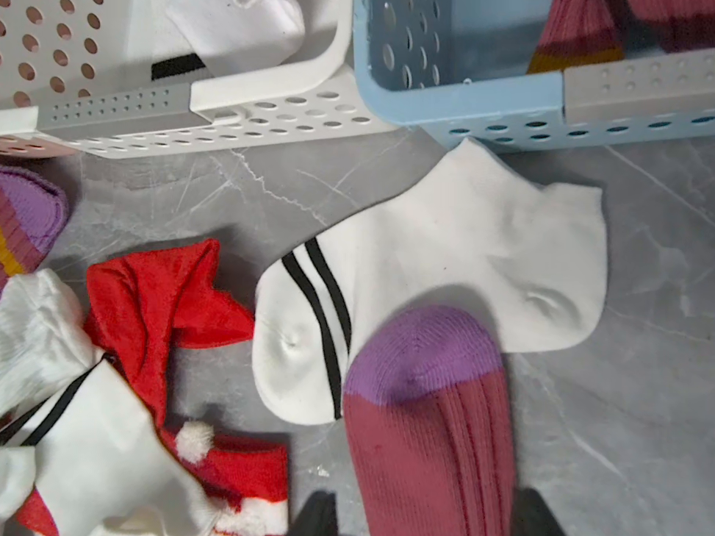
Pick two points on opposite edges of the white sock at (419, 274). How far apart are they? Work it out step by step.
True size ≈ 16.7 cm
Edges: (256, 325), (602, 217)
Size in pixels = √((602 − 256)² + (325 − 217)²) = 362 px
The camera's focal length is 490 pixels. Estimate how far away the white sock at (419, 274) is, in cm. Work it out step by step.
Depth = focal length × true size ÷ size in pixels = 490 × 16.7 ÷ 362 = 22.6 cm
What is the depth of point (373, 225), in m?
0.241
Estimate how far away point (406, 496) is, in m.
0.212
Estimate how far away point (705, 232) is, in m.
0.199
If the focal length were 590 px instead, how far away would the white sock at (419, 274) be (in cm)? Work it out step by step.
Depth = focal length × true size ÷ size in pixels = 590 × 16.7 ÷ 362 = 27.2 cm
